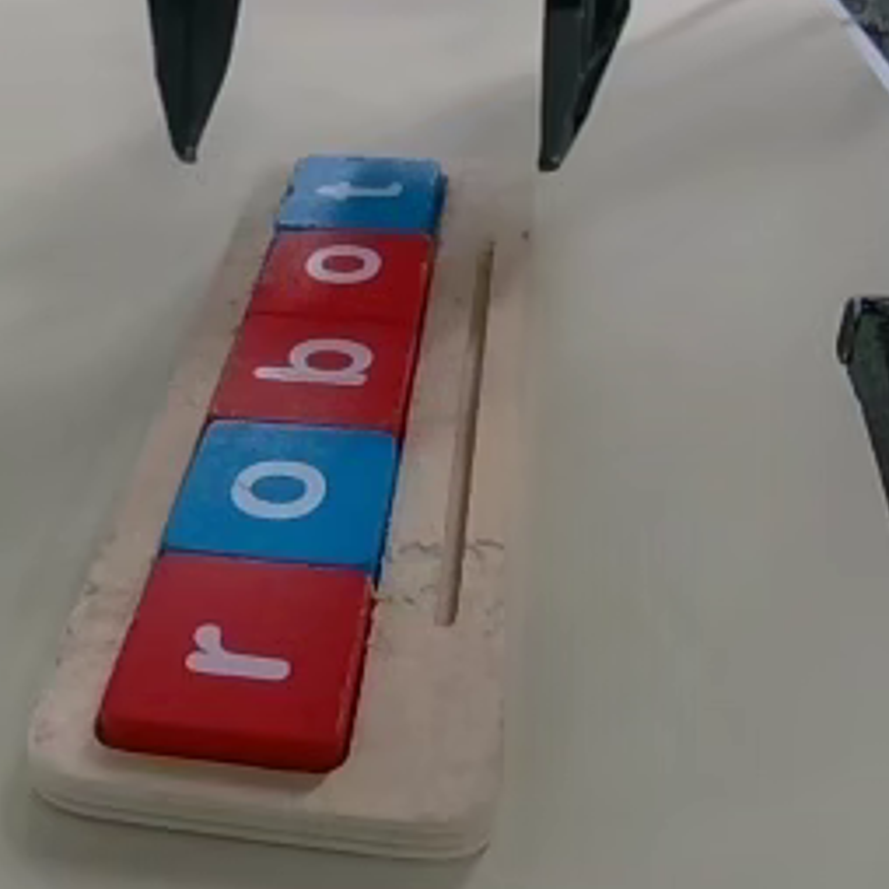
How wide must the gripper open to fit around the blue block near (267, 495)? about 30 mm
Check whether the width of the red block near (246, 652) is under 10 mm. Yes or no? no
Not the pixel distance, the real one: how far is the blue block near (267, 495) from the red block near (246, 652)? about 29 mm
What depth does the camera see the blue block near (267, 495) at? about 194 mm
